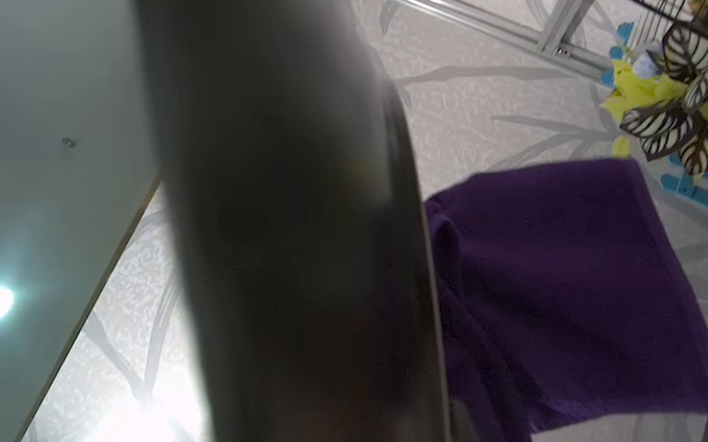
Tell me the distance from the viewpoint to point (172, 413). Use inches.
32.8 inches.
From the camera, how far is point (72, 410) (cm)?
85.1 centimeters.
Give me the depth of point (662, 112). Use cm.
44.4 centimeters.
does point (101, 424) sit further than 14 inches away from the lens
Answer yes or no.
Yes.
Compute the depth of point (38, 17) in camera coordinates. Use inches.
65.0 inches.
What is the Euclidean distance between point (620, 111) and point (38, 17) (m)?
1.892 meters.
